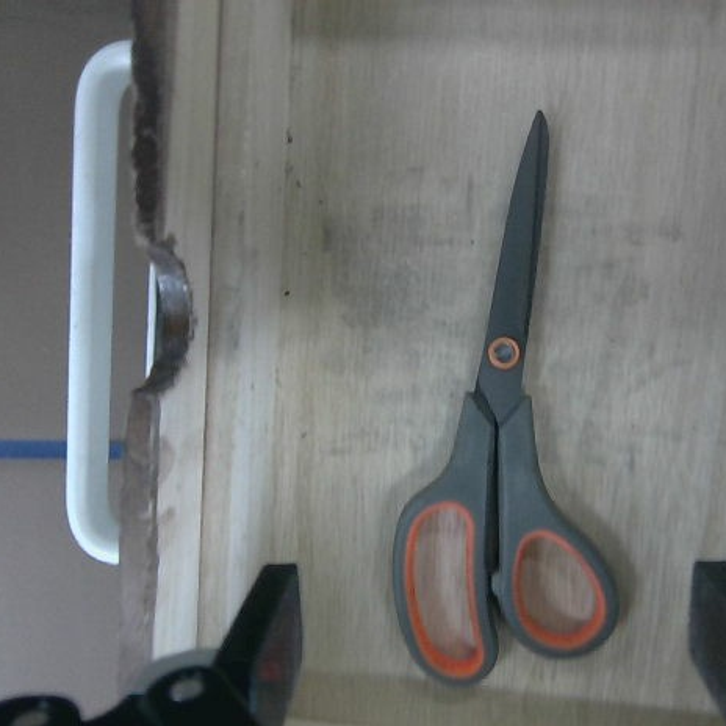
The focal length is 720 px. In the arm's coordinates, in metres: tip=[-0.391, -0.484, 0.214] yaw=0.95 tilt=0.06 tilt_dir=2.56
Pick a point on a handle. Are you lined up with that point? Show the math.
Handle: at (443, 554)
Where the gripper would land: (474, 539)
Error right in the picture ≈ -0.011 m
Error up in the picture ≈ -0.008 m
Picture right, in the arm's axes = (cos(yaw), sin(yaw)) = (cos(0.95), sin(0.95)) = (0.582, 0.813)
Picture up, in the arm's axes = (-sin(yaw), cos(yaw)) = (-0.813, 0.582)
Move = error right × picture right + error up × picture up = -0.011 × (0.582, 0.813) + (-0.008) × (-0.813, 0.582) = (0.000, -0.014) m
Target = tip + move = (-0.391, -0.484) + (0.000, -0.014) = (-0.391, -0.498) m
Distance to move = √(0.000² + (-0.014)²) = 0.014 m
Lined up (within 0.02 m)? 0.014 < 0.02, so yes
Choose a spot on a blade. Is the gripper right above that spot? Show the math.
Blade: at (499, 384)
Where the gripper would land: (474, 539)
Error right in the picture ≈ 0.009 m
Error up in the picture ≈ 0.052 m
Picture right, in the arm's axes = (cos(yaw), sin(yaw)) = (cos(0.95), sin(0.95)) = (0.582, 0.813)
Picture up, in the arm's axes = (-sin(yaw), cos(yaw)) = (-0.813, 0.582)
Move = error right × picture right + error up × picture up = 0.009 × (0.582, 0.813) + 0.052 × (-0.813, 0.582) = (-0.037, 0.038) m
Target = tip + move = (-0.391, -0.484) + (-0.037, 0.038) = (-0.428, -0.446) m
Distance to move = √((-0.037)² + 0.038²) = 0.053 m
Lined up (within 0.02 m)? 0.053 ≥ 0.02, so no
